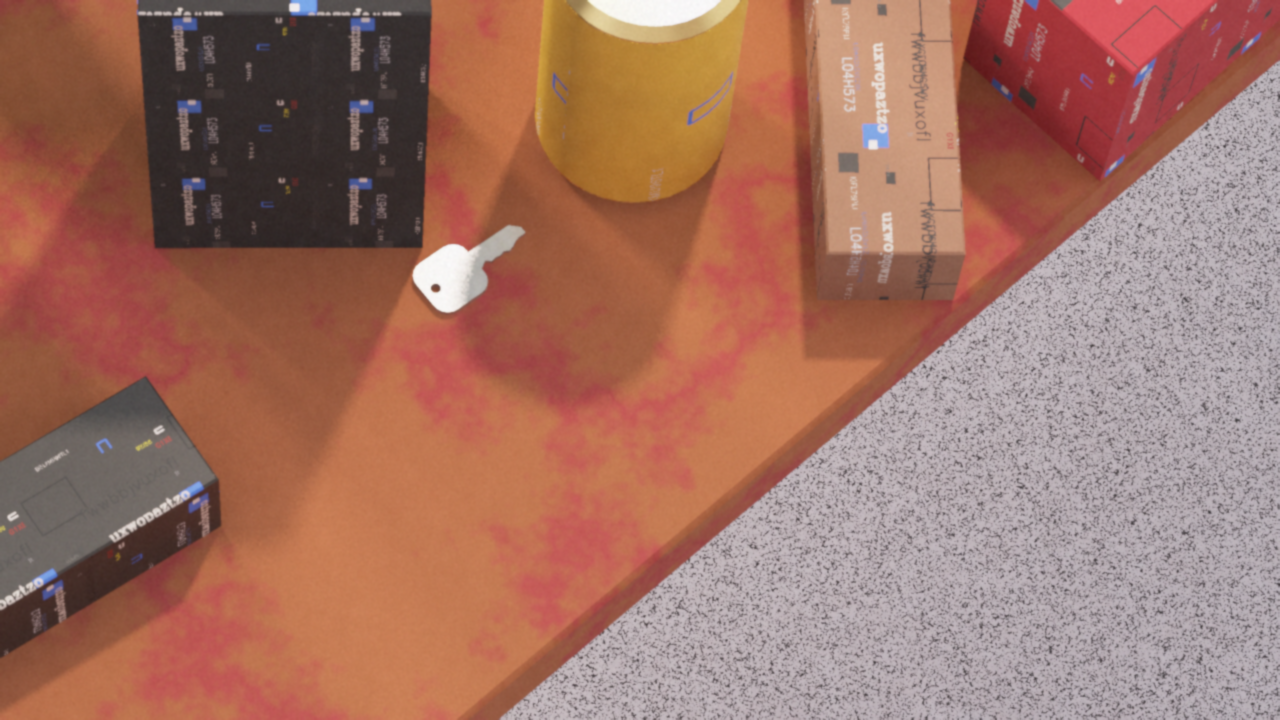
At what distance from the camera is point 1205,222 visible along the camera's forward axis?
251.5cm

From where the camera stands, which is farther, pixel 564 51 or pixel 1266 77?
pixel 1266 77

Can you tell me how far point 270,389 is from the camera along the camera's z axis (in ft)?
5.321

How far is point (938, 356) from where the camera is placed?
247.4 centimetres

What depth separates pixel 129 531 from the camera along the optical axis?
5.102 feet

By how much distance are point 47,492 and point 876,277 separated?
0.941 ft

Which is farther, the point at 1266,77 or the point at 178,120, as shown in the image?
the point at 1266,77

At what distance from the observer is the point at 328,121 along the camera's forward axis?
5.119 ft

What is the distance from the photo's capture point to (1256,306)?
98.27 inches

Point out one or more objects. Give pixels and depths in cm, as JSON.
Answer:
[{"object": "box", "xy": [286, 121], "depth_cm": 155.9}]

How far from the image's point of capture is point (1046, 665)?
240.7 cm

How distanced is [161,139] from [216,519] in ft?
0.414

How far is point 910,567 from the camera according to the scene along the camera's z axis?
7.954 ft

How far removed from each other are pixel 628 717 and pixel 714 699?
43mm

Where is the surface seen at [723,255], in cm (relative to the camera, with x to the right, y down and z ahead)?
(2.8, -3.5, 165.2)

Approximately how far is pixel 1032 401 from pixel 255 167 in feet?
3.083

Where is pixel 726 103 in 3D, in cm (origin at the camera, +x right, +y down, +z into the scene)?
(2.9, -8.6, 162.7)
